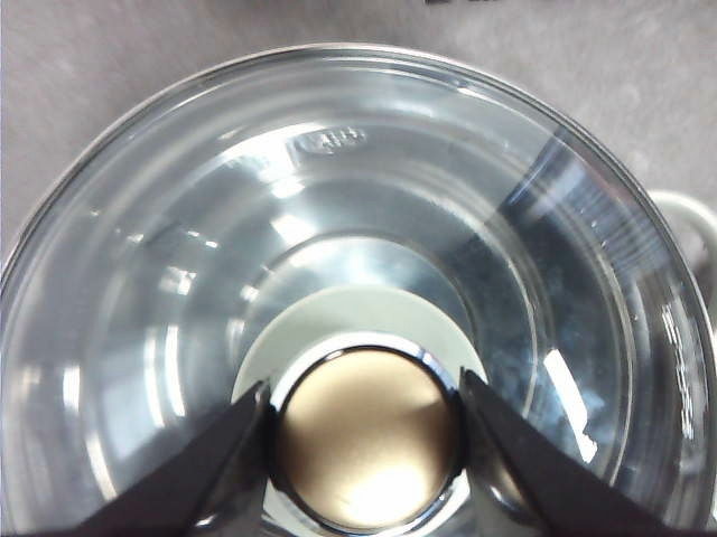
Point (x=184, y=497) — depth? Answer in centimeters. 7.2
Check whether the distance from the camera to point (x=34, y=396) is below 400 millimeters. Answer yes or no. Yes
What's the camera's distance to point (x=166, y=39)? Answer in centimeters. 31.4
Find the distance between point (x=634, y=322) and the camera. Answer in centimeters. 19.6
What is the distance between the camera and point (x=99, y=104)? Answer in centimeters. 31.3
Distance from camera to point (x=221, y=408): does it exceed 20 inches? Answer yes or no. No
